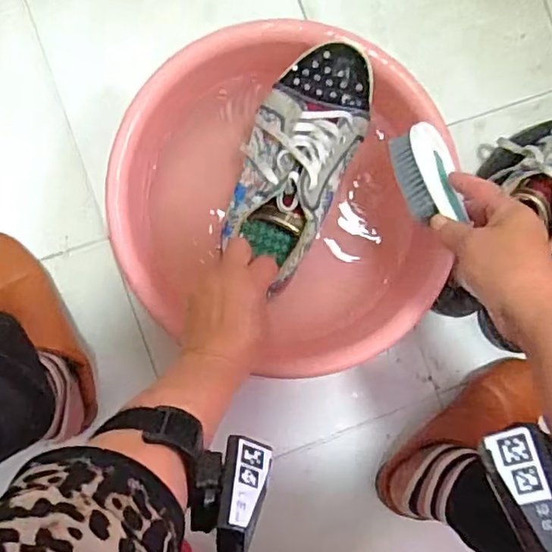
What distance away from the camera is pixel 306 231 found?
508mm

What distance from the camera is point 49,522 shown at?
255 mm

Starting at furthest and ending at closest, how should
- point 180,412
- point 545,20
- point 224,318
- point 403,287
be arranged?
point 545,20, point 403,287, point 224,318, point 180,412

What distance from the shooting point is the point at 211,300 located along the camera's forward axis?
1.478ft

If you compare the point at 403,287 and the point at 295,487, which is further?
the point at 295,487

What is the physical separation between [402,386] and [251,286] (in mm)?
317

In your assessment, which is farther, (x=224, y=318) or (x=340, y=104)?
(x=340, y=104)

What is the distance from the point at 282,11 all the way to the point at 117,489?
0.601 metres

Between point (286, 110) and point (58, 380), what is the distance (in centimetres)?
34.0

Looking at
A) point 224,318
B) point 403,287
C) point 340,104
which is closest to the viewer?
point 224,318

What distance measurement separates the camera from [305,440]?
0.683 m

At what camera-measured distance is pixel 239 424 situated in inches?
26.26

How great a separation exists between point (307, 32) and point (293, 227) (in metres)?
0.203

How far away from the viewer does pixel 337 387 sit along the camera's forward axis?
69.1 centimetres

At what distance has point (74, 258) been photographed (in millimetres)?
657

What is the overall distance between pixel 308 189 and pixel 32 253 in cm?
33.3

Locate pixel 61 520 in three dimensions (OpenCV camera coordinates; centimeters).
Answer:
(-9.5, 10.8, 25.8)

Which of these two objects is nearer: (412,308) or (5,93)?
(412,308)

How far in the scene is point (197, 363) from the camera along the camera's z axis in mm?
402

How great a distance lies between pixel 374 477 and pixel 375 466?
0.012 metres

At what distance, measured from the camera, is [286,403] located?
2.236 feet

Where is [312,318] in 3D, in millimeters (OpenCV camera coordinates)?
(42, 49, 663)

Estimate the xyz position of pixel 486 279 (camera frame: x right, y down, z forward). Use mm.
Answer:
(135, 2, 372)
